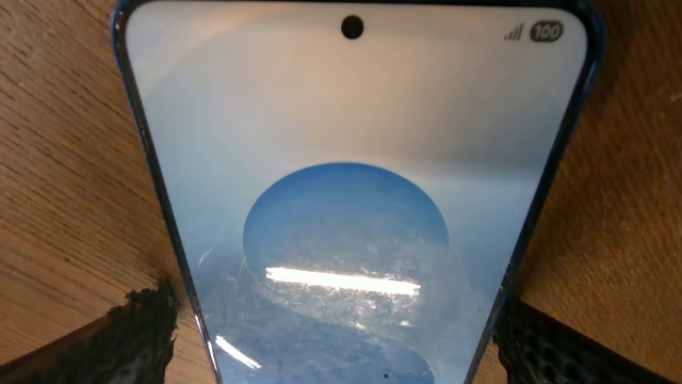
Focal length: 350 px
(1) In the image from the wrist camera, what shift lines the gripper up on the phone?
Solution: Move 0.1 in to the right and 2.2 in up.
